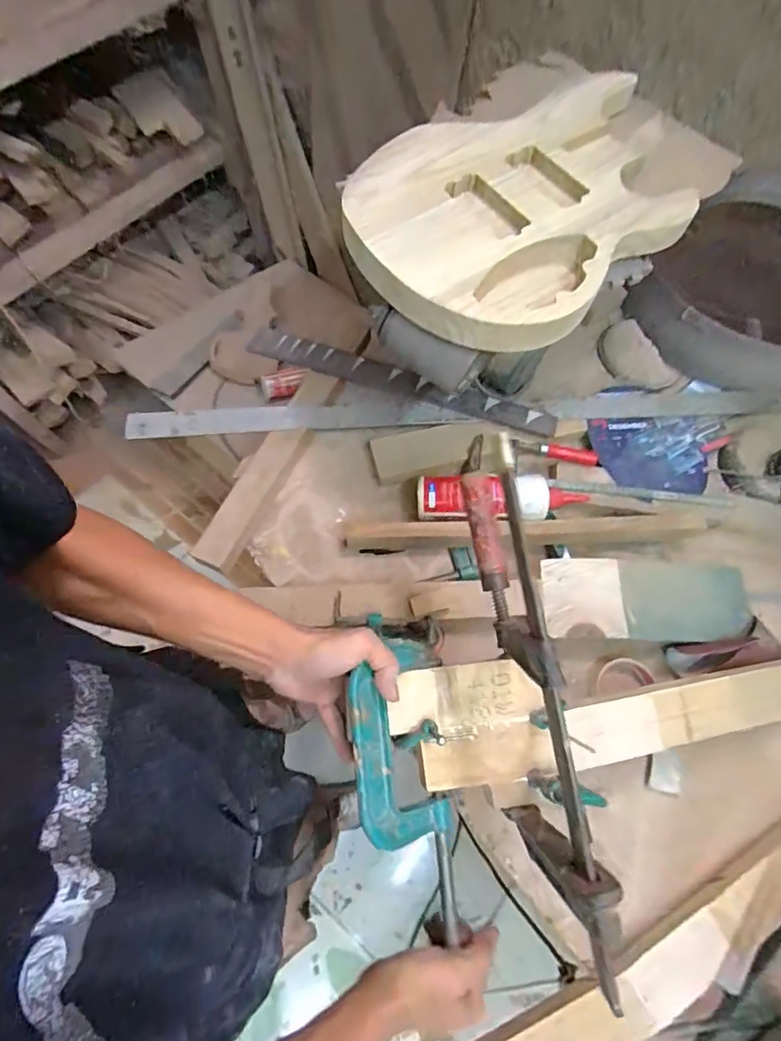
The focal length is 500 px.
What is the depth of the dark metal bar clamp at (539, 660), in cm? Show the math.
Edge pixels: (472, 442), (612, 1013)
Physical size ≈ 49.4 cm
Size in the image = √((612 − 472)² + (1013 − 442)²) = 588 px
Distance = focal length × physical size / size in the image = 500 × 49.4 / 588 = 42.0 cm
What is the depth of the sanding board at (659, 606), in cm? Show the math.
Edge pixels: (541, 597), (750, 607)
Physical size ≈ 28.1 cm
Size in the image = √((750 − 541)² + (607 − 597)²) = 209 px
Distance = focal length × physical size / size in the image = 500 × 28.1 / 209 = 67.2 cm
